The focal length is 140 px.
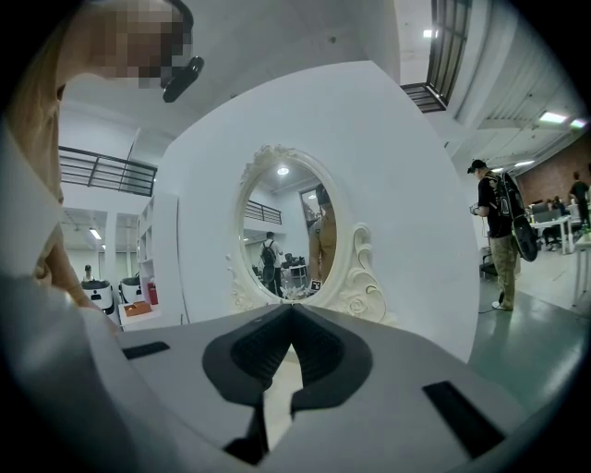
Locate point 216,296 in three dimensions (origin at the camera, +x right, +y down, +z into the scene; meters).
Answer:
(-0.508, 0.399, 0.795)

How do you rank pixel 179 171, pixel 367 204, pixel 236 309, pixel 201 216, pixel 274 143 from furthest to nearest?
pixel 179 171 > pixel 201 216 > pixel 236 309 > pixel 274 143 > pixel 367 204

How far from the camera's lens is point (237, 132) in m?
0.786

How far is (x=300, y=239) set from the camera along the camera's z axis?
1.843 feet

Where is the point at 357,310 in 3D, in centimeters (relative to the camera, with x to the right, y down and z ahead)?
(19.3, 23.3, 37.4)

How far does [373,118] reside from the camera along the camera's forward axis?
403mm

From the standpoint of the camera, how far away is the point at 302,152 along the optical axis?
49.3 centimetres

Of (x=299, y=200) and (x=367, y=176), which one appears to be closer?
(x=367, y=176)

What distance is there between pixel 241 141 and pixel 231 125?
30.7 centimetres

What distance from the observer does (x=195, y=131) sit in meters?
1.278

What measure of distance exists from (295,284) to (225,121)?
1339 mm

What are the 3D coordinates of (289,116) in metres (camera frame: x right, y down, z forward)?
(-0.026, -0.595, 0.579)

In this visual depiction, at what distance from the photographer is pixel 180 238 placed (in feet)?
3.675

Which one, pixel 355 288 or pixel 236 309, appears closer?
pixel 355 288

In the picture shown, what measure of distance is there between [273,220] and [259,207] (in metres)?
0.105

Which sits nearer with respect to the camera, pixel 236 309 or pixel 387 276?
pixel 387 276

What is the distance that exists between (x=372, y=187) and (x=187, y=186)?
1.512m

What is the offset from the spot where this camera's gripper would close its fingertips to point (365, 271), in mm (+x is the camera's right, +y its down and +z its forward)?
(218, 56, 278)

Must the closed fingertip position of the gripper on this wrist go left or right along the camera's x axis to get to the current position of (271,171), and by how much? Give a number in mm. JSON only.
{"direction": "left", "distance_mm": 97}

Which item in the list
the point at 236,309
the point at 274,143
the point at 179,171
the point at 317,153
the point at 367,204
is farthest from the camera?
the point at 179,171

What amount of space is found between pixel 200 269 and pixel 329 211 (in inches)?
38.37

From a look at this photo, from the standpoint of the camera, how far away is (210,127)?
106.0cm

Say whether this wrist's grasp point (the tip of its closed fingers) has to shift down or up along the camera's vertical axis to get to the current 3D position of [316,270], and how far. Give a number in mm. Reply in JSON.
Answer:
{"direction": "down", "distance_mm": 81}

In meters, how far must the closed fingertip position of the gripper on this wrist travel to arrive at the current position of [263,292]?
0.535

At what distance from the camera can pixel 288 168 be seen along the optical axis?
556 millimetres

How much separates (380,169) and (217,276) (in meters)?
0.983

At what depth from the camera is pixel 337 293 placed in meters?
0.415
